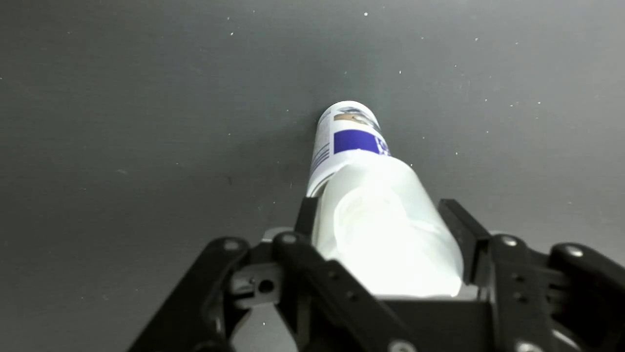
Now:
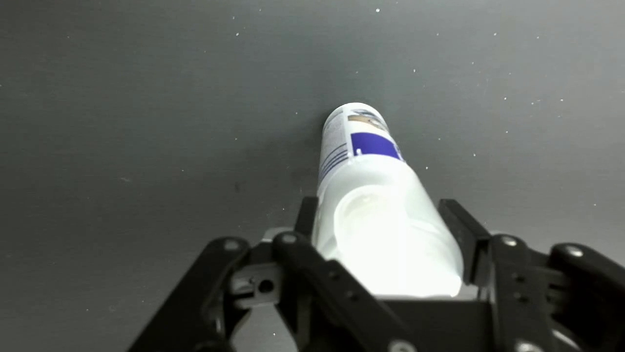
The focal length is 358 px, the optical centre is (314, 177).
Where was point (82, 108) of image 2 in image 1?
[80, 102]
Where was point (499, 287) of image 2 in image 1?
on the gripper
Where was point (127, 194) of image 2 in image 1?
[123, 187]
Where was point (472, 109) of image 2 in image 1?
[456, 109]
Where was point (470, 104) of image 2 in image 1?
[454, 104]
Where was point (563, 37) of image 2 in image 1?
[542, 43]
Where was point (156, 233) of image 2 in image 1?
[150, 225]
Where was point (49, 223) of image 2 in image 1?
[45, 214]
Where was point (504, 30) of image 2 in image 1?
[486, 34]
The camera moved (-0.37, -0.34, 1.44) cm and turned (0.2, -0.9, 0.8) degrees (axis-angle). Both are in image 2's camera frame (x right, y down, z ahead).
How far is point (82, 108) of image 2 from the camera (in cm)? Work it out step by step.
Match in image 1: (80, 102)
Lens distortion: small
Corrected for the turn = (80, 102) rotated by (-0.2, 0.9, -0.8) degrees = (87, 107)
Shift in x = 87 − 82 = 5 px, too small to triangulate
Depth ≈ 34.8 cm
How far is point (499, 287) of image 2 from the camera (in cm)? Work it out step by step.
Match in image 1: it moves with the camera, so can't triangulate
Depth ≈ 9.1 cm
